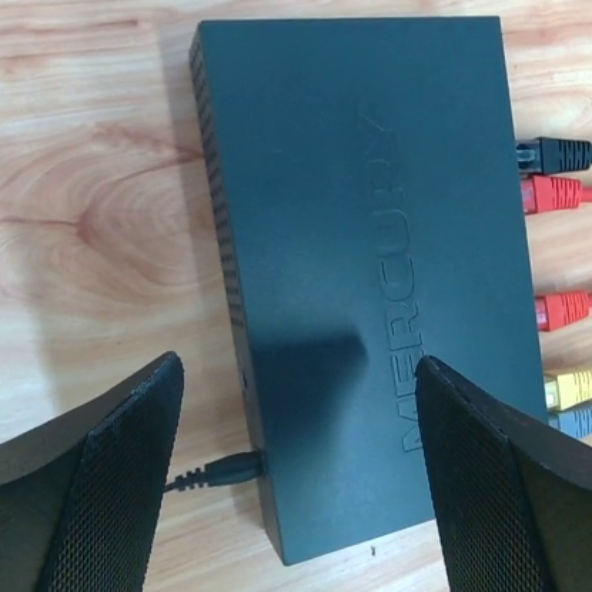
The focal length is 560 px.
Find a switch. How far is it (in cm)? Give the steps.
Pixel: (371, 233)
Endpoints: (344, 19), (400, 530)
Size in the image = √((400 − 344)² + (530 − 19)²) = 514 px
True size ≈ 15.7 cm
Distance from the camera = focal length × true size ÷ size in the image = 560 × 15.7 ÷ 514 = 17.1 cm
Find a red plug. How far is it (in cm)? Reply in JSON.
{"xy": [549, 194], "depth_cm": 19.8}
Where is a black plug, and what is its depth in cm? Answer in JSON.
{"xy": [552, 157], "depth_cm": 19.6}
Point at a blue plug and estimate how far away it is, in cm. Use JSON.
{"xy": [578, 420], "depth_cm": 20.6}
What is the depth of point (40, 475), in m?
0.072
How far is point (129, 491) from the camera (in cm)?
10.4
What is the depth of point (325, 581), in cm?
19.4
